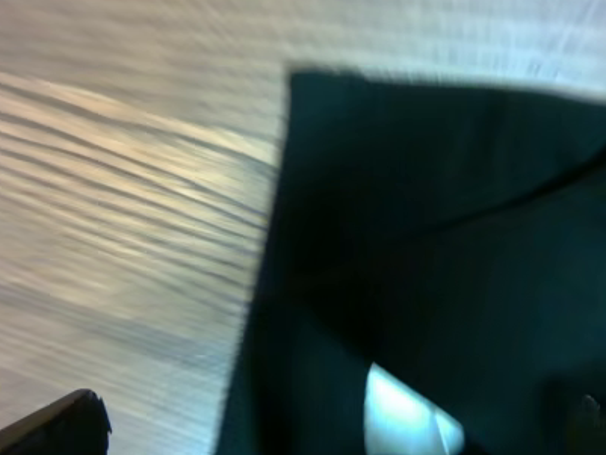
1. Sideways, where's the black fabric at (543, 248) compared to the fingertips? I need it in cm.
Right by 7 centimeters
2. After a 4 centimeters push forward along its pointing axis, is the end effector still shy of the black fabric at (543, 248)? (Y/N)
Y
